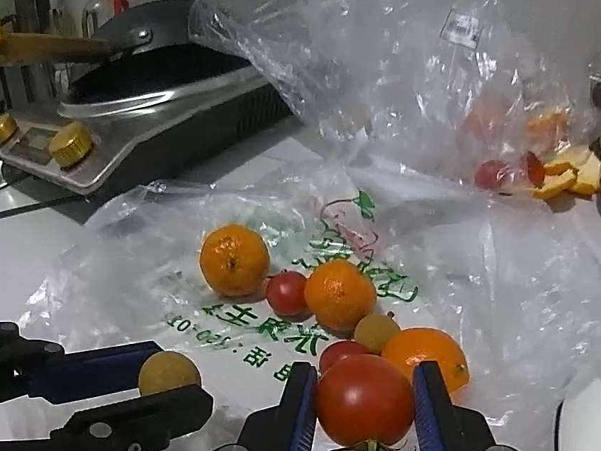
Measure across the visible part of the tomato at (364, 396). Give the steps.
True size ≈ 2.4 cm
Opposite edges: (363, 354), (366, 442)
Apparent size = sqrt((366 - 363)^2 + (442 - 354)^2) = 88 px
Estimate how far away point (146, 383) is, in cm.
14.2
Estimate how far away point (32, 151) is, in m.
0.348
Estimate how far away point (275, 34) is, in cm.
46.2
